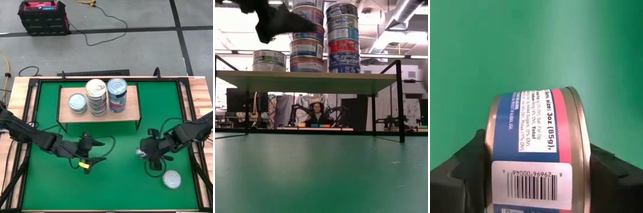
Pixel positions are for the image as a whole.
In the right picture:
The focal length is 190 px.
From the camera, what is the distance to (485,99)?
8.46 inches

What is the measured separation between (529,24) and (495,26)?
40mm

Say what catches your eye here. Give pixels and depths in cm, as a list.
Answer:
- can (539, 150): 8.0 cm

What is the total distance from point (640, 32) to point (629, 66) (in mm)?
40

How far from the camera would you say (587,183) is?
8.0cm

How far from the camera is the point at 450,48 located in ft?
0.710

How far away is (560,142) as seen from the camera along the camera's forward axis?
3.22 inches

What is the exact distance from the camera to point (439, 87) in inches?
8.39

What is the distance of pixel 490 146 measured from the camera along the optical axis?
3.25 inches

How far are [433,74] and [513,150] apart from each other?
183 millimetres

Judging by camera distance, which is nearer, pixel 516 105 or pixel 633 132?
pixel 516 105

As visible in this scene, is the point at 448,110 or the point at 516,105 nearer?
the point at 516,105

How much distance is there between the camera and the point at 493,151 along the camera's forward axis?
81 millimetres

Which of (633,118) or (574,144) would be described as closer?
(574,144)

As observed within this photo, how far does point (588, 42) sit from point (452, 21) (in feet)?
0.531

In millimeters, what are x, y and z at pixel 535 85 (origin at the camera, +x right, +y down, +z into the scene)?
(-2, -24, 219)

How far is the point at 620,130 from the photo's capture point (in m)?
0.220

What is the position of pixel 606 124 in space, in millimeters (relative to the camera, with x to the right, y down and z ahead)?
(75, 19, 220)
